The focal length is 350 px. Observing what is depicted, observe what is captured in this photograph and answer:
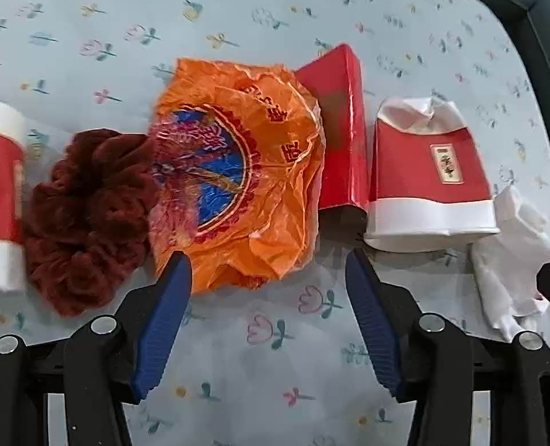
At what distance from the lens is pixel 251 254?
0.146 meters

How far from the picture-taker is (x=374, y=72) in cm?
22.6

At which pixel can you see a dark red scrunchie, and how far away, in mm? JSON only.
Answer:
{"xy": [89, 216], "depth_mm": 141}

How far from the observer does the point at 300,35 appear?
218 millimetres

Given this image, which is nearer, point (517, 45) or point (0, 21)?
point (0, 21)

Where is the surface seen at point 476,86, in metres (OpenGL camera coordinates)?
(0.177, 0.111, -0.253)

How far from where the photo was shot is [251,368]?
0.163m

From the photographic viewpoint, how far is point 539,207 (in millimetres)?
240

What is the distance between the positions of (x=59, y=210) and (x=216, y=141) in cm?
8.0

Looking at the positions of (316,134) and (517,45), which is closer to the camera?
(316,134)

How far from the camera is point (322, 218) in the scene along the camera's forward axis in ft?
0.623

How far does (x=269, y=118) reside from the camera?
152 millimetres

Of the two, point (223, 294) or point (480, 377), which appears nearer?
point (480, 377)

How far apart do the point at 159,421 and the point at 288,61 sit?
0.221m

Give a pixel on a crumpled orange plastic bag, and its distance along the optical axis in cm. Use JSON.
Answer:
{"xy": [237, 170], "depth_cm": 16.1}

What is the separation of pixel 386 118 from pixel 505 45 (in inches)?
10.15

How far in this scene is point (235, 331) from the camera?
165 mm

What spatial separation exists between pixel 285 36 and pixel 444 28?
0.558 ft

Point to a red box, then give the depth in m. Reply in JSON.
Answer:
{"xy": [340, 125], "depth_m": 0.158}

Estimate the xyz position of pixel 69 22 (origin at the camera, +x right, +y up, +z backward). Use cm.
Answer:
(-13.9, 12.9, -17.8)
